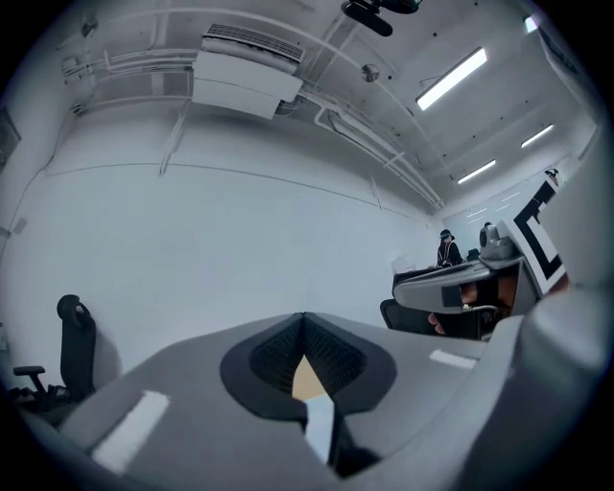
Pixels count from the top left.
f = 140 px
- Give me the range from the camera to pixel (x=402, y=222). Answer in m. Reply in plain English.
- It's 2.33 meters away.
- Say the depth of pixel (x=170, y=259). Answer in m. Reply in plain English.
- Close to 0.66 meters.
- how far away is pixel (x=177, y=287) from the camera in this shot
Answer in m. Reply in plain English.
- Looks like 0.64 meters.
- Estimate the true distance between pixel (x=208, y=299) and pixel (x=402, y=222). Answer in m. Reply in plain English.
- Straight line: 2.92 meters.
- farther from camera: pixel (x=290, y=232) or pixel (x=322, y=194)? Reply in plain English.
- Farther: pixel (x=322, y=194)
- Distance of pixel (x=208, y=299) from the lens, in m? Reply in plain English.
- About 0.71 meters.
- Let me know the depth of pixel (x=294, y=175). Answer in m. Reply in plain English.
- It's about 1.33 meters away.
